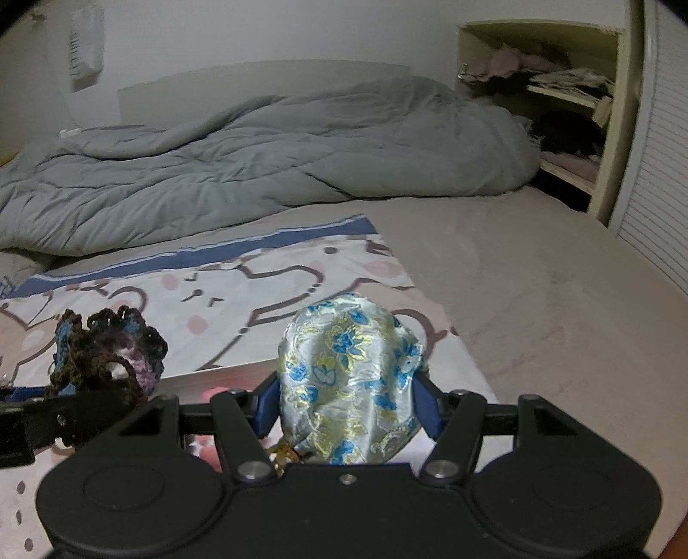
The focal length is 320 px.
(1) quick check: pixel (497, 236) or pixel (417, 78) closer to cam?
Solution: Pixel (497, 236) is closest.
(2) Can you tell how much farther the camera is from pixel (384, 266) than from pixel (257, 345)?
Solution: Estimated 12.4cm.
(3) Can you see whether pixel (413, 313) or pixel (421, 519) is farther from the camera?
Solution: Pixel (413, 313), I'd say.
